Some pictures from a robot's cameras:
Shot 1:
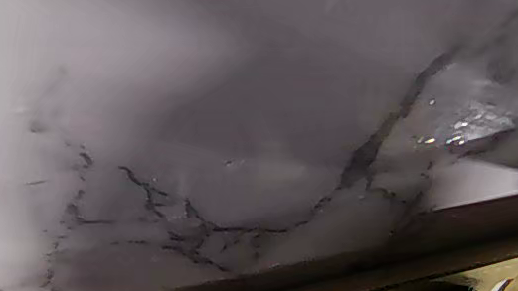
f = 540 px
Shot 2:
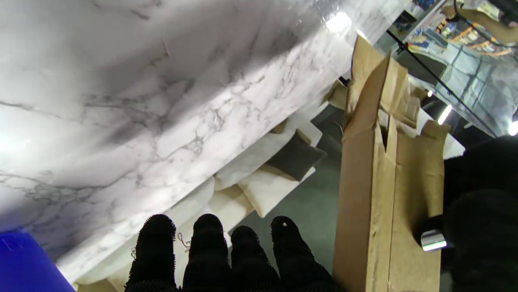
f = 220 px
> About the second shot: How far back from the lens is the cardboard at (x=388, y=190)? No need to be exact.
approx. 15 cm
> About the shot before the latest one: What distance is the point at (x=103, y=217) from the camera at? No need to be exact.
approx. 9 cm
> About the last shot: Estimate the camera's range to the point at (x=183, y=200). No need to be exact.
approx. 70 cm
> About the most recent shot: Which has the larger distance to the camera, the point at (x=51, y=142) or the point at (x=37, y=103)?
the point at (x=51, y=142)
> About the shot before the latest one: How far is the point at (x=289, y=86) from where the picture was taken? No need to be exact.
approx. 7 cm
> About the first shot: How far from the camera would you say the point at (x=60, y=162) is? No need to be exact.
approx. 8 cm
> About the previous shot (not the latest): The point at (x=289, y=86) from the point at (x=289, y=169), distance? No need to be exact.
approx. 2 cm
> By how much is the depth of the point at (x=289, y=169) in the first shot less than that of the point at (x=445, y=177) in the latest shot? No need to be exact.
11 cm
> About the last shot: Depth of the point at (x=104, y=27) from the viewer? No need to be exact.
approx. 10 cm
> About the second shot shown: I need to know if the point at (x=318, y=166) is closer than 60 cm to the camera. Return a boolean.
false
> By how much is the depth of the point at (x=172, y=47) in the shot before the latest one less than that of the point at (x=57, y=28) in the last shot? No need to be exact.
2 cm
